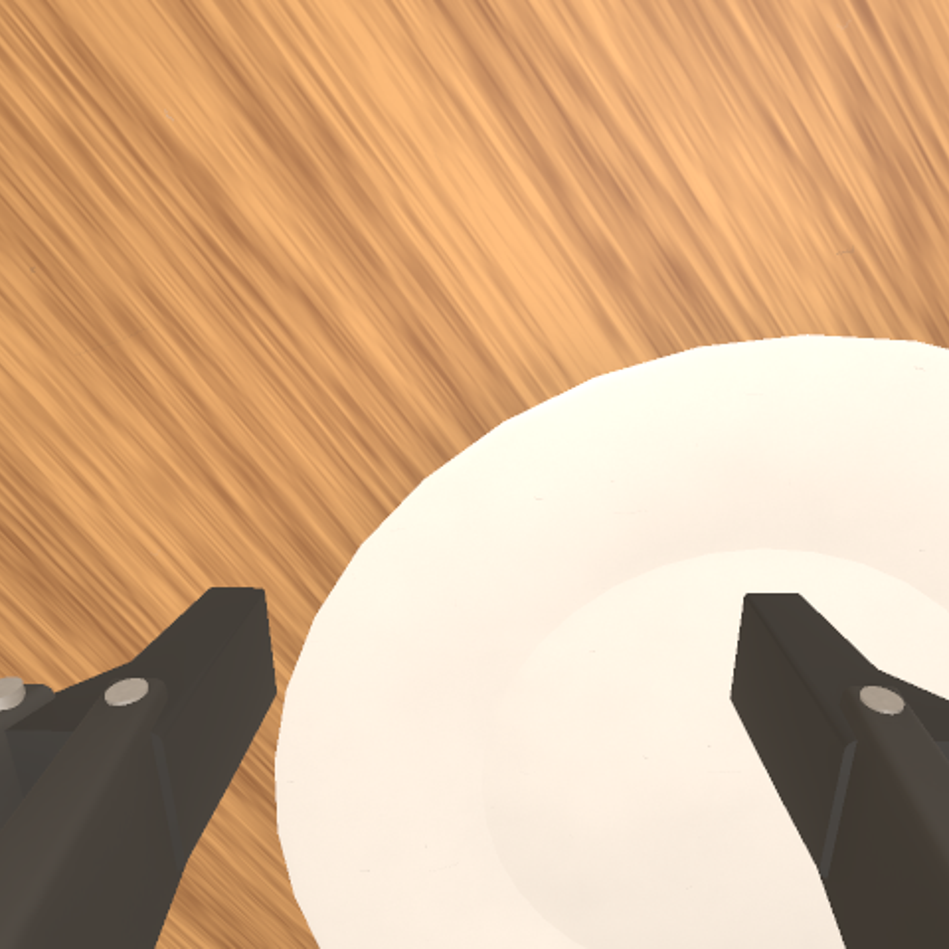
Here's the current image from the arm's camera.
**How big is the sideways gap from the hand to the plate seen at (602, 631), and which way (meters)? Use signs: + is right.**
+0.026

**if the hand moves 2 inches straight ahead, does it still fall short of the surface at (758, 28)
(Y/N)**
Y

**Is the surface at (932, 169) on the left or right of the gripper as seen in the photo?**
right

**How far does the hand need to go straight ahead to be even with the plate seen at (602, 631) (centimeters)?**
5.7

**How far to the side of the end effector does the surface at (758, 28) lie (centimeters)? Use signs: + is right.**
+5.3

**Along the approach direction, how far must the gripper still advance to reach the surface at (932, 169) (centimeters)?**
6.4

